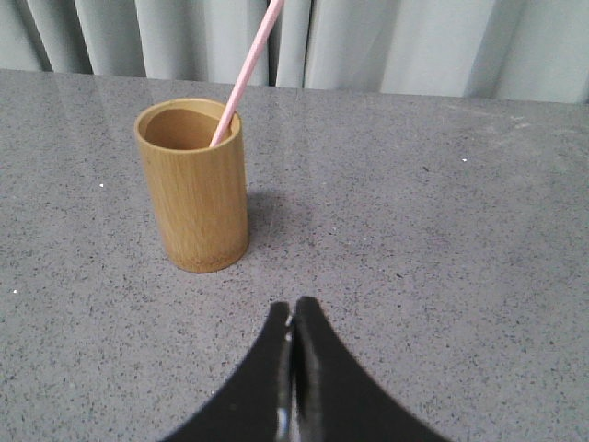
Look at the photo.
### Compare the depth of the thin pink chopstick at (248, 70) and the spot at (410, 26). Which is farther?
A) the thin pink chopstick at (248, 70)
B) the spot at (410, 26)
B

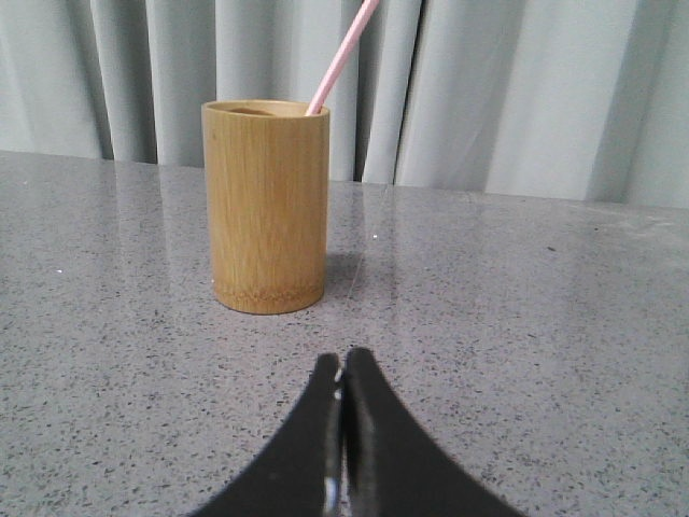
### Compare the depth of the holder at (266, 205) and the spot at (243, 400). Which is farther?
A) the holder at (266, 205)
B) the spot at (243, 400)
A

